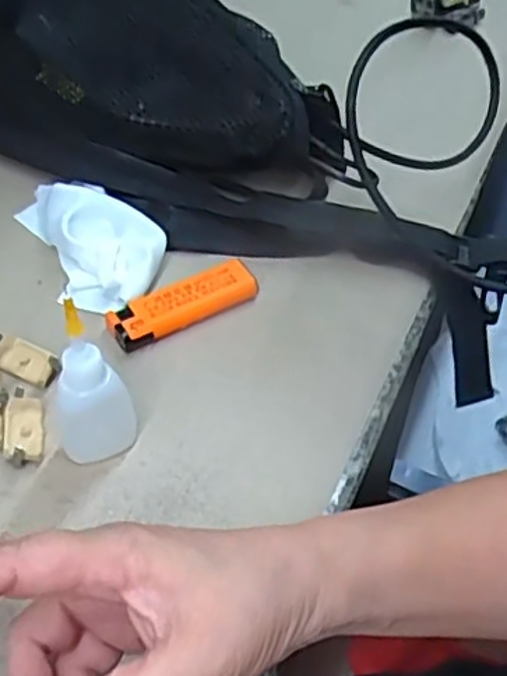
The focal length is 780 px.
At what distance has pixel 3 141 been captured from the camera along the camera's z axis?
469 mm

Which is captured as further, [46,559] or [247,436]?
[247,436]

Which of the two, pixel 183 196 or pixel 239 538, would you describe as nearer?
pixel 239 538

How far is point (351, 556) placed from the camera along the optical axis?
28.3 centimetres

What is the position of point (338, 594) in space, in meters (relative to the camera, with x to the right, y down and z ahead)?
(0.030, 0.091, 0.274)

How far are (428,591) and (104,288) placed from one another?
0.730 ft

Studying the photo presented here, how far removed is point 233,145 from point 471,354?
0.676ft

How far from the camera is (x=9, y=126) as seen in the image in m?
0.462

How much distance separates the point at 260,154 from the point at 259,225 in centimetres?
4.0

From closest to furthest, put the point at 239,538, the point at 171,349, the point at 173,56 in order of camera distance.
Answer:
the point at 239,538 → the point at 171,349 → the point at 173,56

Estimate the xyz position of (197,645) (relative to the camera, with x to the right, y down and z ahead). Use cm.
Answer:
(-1.7, 9.6, 23.7)

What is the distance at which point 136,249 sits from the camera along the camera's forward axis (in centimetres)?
41.7

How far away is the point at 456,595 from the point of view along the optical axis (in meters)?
0.296

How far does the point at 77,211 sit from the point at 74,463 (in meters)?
0.144

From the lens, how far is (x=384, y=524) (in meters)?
0.295

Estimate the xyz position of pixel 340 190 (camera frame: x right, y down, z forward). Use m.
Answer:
(0.048, -0.082, 0.448)

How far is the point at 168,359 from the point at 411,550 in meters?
0.161

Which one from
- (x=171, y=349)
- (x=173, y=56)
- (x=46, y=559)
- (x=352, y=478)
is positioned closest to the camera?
(x=46, y=559)

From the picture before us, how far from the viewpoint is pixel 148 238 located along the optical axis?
421 millimetres

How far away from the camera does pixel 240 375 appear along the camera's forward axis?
15.48 inches

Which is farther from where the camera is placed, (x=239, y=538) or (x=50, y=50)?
(x=50, y=50)

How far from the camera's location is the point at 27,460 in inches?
13.78

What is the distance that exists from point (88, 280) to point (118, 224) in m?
0.034
